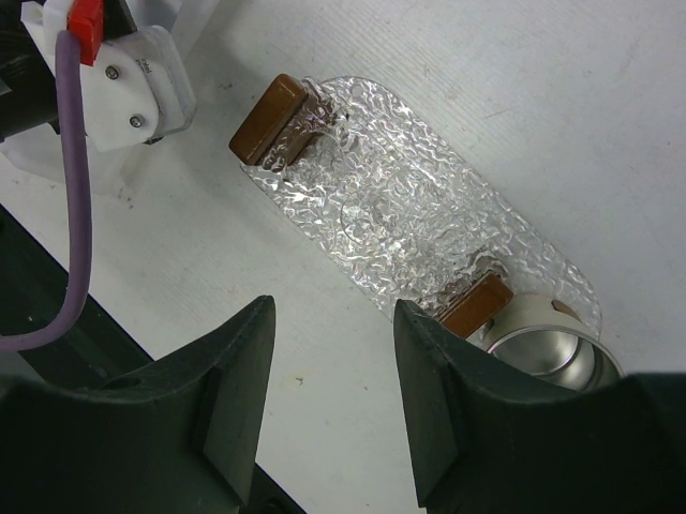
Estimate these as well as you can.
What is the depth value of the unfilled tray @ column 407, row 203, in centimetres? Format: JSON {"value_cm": 32.1}
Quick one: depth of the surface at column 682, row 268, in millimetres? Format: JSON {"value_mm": 276}
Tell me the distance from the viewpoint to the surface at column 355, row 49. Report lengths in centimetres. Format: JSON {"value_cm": 31.4}
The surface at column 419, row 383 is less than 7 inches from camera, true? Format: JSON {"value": true}
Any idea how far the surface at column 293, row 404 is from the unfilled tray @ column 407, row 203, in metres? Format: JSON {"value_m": 0.212}
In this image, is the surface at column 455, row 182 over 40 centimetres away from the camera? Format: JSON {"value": false}
